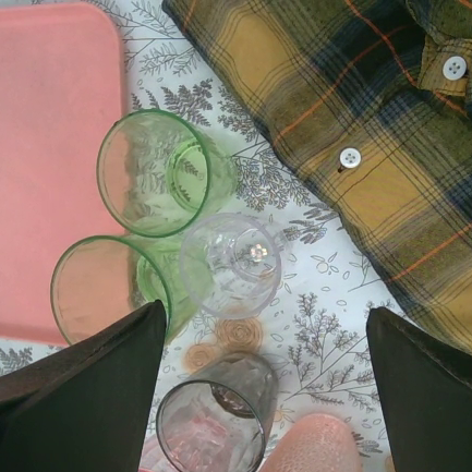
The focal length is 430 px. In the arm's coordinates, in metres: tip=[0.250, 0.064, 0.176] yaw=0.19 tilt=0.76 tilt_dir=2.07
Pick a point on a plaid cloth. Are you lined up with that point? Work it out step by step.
Plaid cloth: at (443, 164)
Where the gripper would land if it went straight down: (333, 252)
Error right in the picture ≈ 0.066 m
Error up in the picture ≈ 0.060 m
Picture right, in the arm's axes = (cos(yaw), sin(yaw)) = (cos(0.19), sin(0.19)) = (0.982, 0.189)
Picture up, in the arm's axes = (-sin(yaw), cos(yaw)) = (-0.189, 0.982)
Move = error right · picture right + error up · picture up = 0.066 · (0.982, 0.189) + 0.060 · (-0.189, 0.982) = (0.053, 0.071) m
Target = tip + move = (0.250, 0.064) + (0.053, 0.071) = (0.303, 0.135) m
Distance to move = √(0.053² + 0.071²) = 0.089 m
Lined up (within 0.02 m)? 0.089 ≥ 0.02, so no
